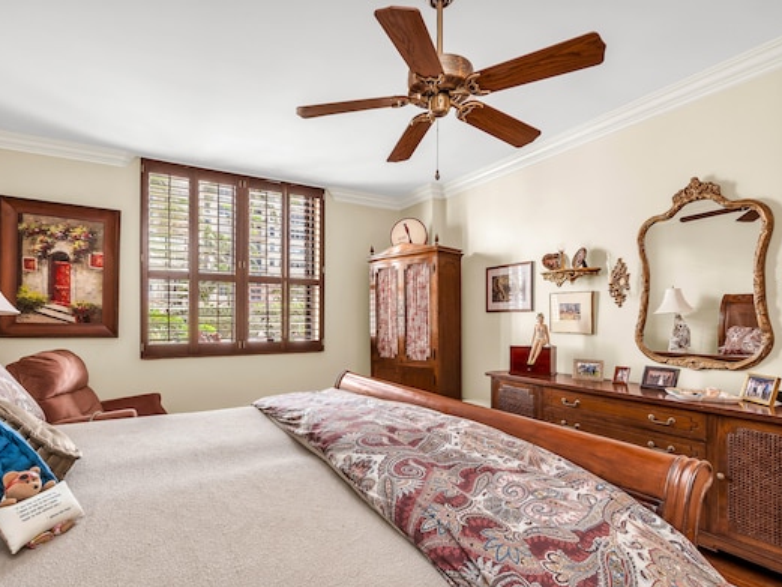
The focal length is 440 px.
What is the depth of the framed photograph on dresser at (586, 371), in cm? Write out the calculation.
Edges: (573, 369), (603, 369)
Actual span ≈ 21.2 cm
Span in pixels = 603 − 573 = 30 px
Distance from the camera = focal length × actual span ÷ span in pixels = 440 × 21.2 ÷ 30 = 310.9 cm
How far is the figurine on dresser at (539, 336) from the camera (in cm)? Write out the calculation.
Edges: (542, 313), (530, 366)
Actual span ≈ 41.2 cm
Span in pixels = √((542 − 530)² + (366 − 313)²) = 54 px
Distance from the camera = focal length × actual span ÷ span in pixels = 440 × 41.2 ÷ 54 = 335.7 cm
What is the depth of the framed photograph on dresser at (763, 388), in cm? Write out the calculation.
Edges: (743, 384), (778, 393)
Actual span ≈ 18.0 cm
Span in pixels = √((778 − 743)² + (393 − 384)²) = 36 px
Distance from the camera = focal length × actual span ÷ span in pixels = 440 × 18.0 ÷ 36 = 220.0 cm
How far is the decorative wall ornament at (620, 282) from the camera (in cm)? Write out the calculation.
Edges: (618, 257), (620, 307)
Actual span ≈ 34.4 cm
Span in pixels = √((620 − 618)² + (307 − 257)²) = 50 px
Distance from the camera = focal length × actual span ÷ span in pixels = 440 × 34.4 ÷ 50 = 302.7 cm
